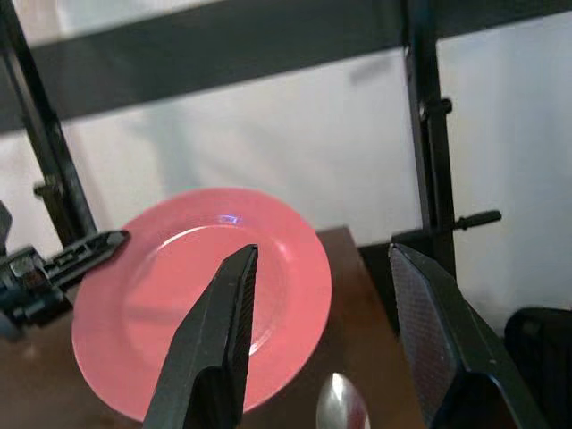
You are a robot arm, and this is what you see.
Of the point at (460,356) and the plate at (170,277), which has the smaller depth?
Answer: point at (460,356)
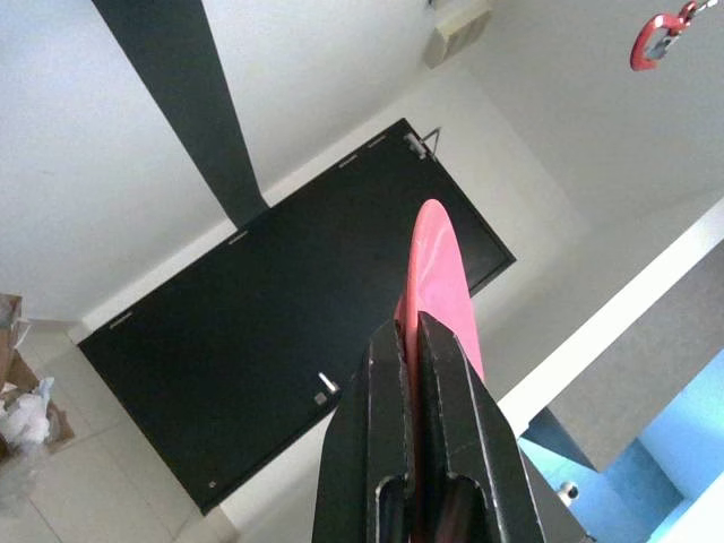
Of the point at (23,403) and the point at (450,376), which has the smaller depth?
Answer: point at (450,376)
